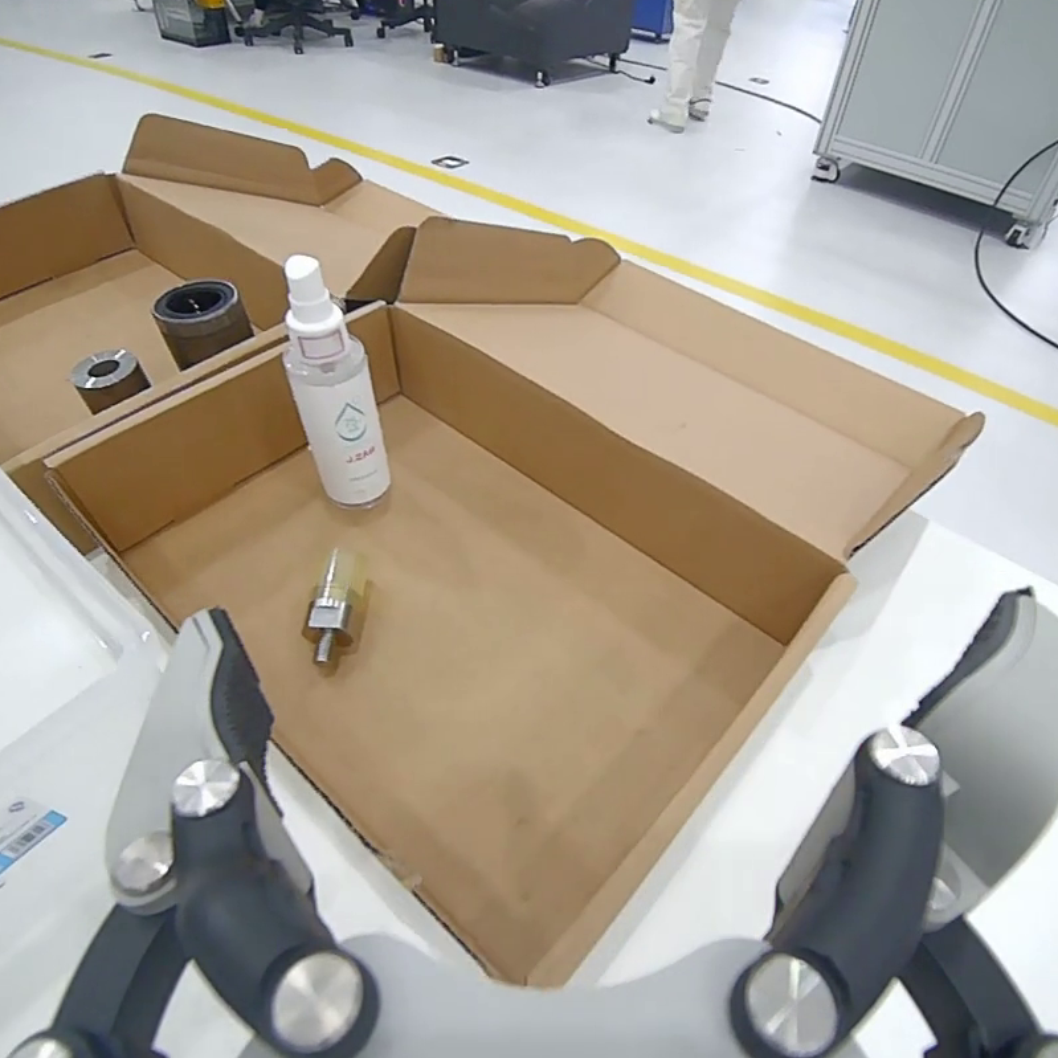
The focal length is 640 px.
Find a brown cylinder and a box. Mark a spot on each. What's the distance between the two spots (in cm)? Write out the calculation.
Brown cylinder: pixel (201, 319), depth ≈ 37.6 cm
Box: pixel (637, 485), depth ≈ 35.2 cm
Offset across the image ≈ 27.9 cm
Depth offset = 37.6 − 35.2 = 2.4 cm
Distance = √(offset across the image² + depth offset²) = √(27.9² + 2.4²) = 28.0 cm
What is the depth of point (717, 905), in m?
0.264
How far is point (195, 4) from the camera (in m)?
3.485
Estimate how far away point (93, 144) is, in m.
2.410
